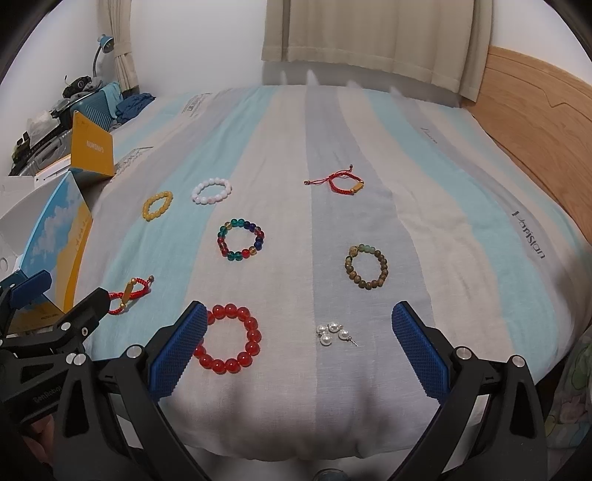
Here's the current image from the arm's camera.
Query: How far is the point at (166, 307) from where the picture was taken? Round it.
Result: 9 inches.
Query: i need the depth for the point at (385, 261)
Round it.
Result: 11 inches.
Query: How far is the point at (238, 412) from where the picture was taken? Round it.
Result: 6 inches.
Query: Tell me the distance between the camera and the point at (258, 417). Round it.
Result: 6 inches.
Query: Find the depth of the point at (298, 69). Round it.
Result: 38 inches.
